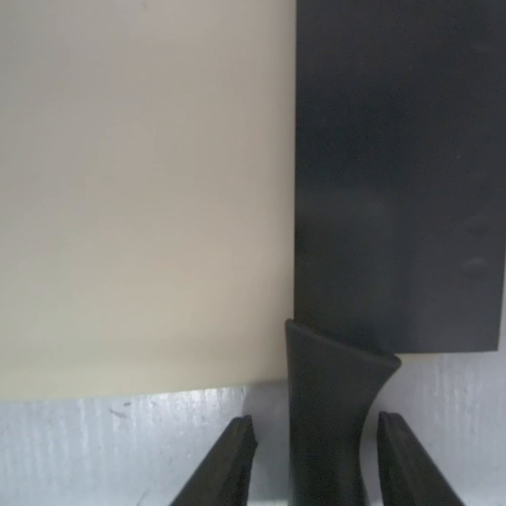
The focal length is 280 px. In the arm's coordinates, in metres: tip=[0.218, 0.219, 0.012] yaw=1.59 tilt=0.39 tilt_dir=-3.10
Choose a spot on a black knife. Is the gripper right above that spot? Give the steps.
Black knife: pixel (404, 176)
Going straight down, the gripper lands at: (293, 420)
Offset right in the picture ≈ 0.033 m
Offset up in the picture ≈ 0.074 m
Picture right, in the arm's axes = (cos(yaw), sin(yaw)) = (cos(1.59), sin(1.59)) = (-0.019, 1.000)
Picture up, in the arm's axes = (-sin(yaw), cos(yaw)) = (-1.000, -0.019)
Move = offset right * picture right + offset up * picture up = 0.033 * (-0.019, 1.000) + 0.074 * (-1.000, -0.019) = (-0.075, 0.032) m
New position = tip + move = (0.218, 0.219) + (-0.075, 0.032) = (0.143, 0.251) m
Length of the move = sqrt((-0.075)^2 + 0.032^2) = 0.082 m
Lined up (within 0.02 m)? 0.082 >= 0.02, so no
